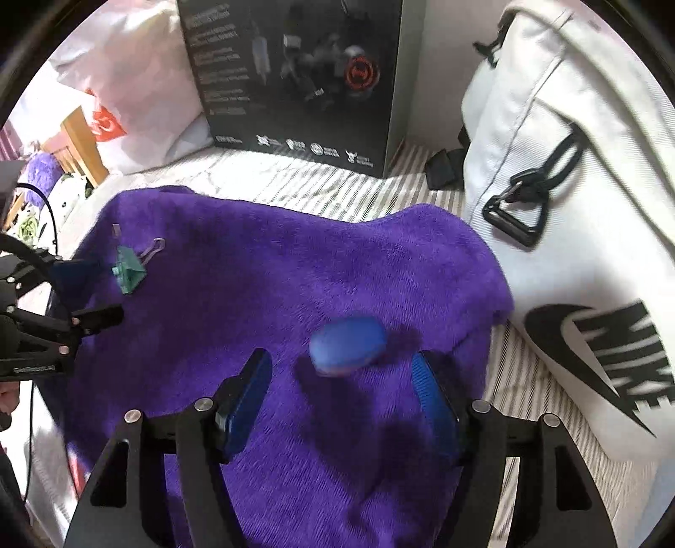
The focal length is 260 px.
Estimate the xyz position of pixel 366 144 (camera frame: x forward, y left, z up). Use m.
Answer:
(0.195, -0.020, 0.120)

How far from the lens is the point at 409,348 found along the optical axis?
13.8cm

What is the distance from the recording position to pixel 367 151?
0.20 metres

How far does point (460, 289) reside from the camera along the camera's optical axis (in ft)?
0.41

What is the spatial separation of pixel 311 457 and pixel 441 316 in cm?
10.1

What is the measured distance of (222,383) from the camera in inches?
3.30

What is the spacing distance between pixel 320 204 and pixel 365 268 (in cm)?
8.8

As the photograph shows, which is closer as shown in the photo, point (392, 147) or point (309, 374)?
point (309, 374)

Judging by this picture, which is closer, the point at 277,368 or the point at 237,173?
the point at 277,368

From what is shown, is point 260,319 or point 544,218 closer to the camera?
point 544,218

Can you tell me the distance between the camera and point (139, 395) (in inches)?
4.84

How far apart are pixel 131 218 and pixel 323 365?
0.22 m

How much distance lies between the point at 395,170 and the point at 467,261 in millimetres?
144

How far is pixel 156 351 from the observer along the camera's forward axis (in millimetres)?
138

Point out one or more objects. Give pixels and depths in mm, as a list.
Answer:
- towel (274, 261): 164 mm
- clip (128, 270): 150 mm

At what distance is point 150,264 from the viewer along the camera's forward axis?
0.562 feet

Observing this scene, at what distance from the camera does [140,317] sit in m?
0.15

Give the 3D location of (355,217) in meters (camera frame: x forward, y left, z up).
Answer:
(0.199, -0.009, 0.054)
